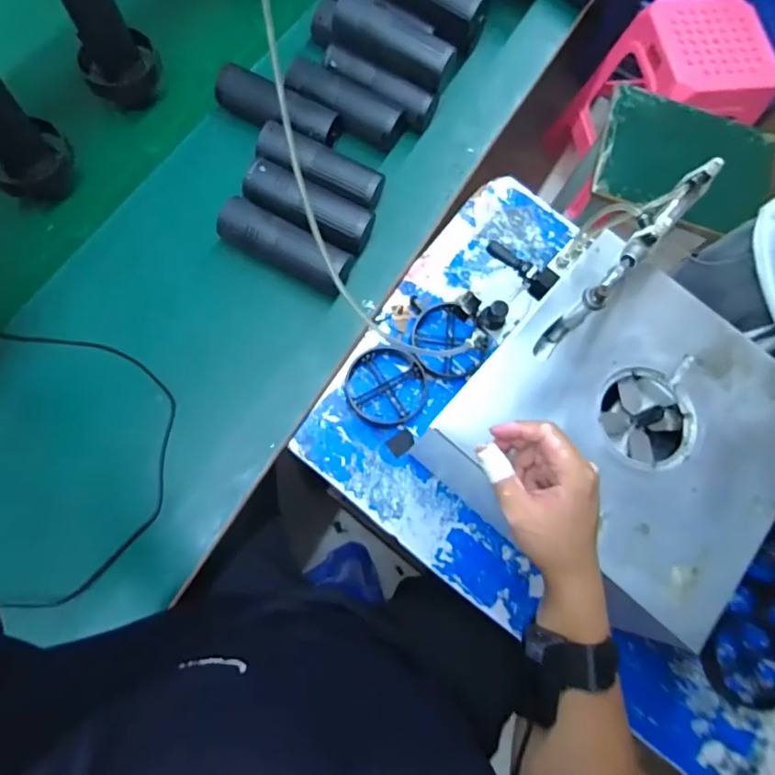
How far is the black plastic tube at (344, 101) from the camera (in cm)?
71.0
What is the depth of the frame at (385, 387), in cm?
64.8
